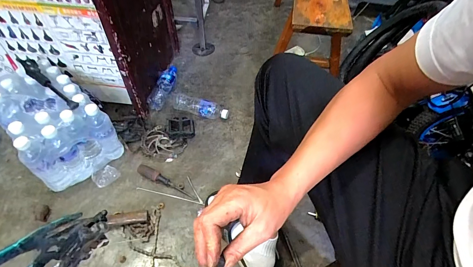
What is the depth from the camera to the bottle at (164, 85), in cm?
109.9
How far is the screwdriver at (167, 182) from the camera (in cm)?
84.3
